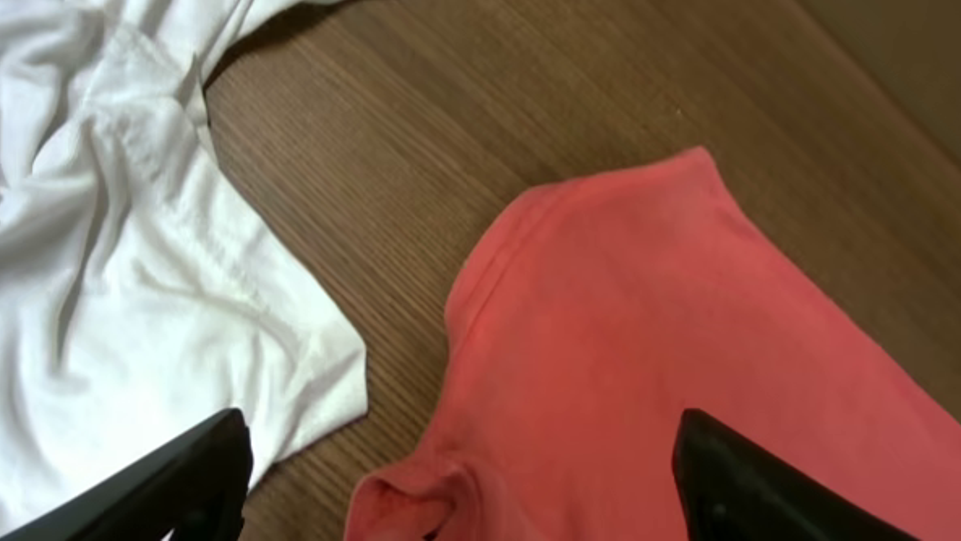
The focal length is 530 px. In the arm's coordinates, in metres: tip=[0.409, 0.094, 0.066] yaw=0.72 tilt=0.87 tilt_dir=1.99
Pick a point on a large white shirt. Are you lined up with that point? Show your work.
Large white shirt: at (140, 315)
Going straight down, the gripper lands at: (378, 441)
Offset right in the image ≈ -0.071 m
Offset up in the image ≈ 0.032 m
Image right, in the arm's axes = (cos(yaw), sin(yaw)) = (cos(0.72), sin(0.72)) = (0.752, 0.659)
Image up, in the arm's axes = (-sin(yaw), cos(yaw)) = (-0.659, 0.752)
Move = offset right · image right + offset up · image up = -0.071 · (0.752, 0.659) + 0.032 · (-0.659, 0.752) = (-0.074, -0.023) m
New position = tip + move = (0.409, 0.094) + (-0.074, -0.023) = (0.335, 0.071) m
Distance to move = √((-0.074)² + (-0.023)²) = 0.077 m
Lined up (within 0.02 m)? 0.077 ≥ 0.02, so no
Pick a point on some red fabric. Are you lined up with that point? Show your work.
Red fabric: at (634, 313)
Going straight down, the gripper lands at: (378, 441)
Offset right in the image ≈ 0.100 m
Offset up in the image ≈ 0.050 m
Image right, in the arm's axes = (cos(yaw), sin(yaw)) = (cos(0.72), sin(0.72)) = (0.752, 0.659)
Image up, in the arm's axes = (-sin(yaw), cos(yaw)) = (-0.659, 0.752)
Move = offset right · image right + offset up · image up = 0.100 · (0.752, 0.659) + 0.050 · (-0.659, 0.752) = (0.042, 0.104) m
New position = tip + move = (0.409, 0.094) + (0.042, 0.104) = (0.451, 0.198) m
Distance to move = √(0.042² + 0.104²) = 0.112 m
Lined up (within 0.02 m)? 0.112 ≥ 0.02, so no
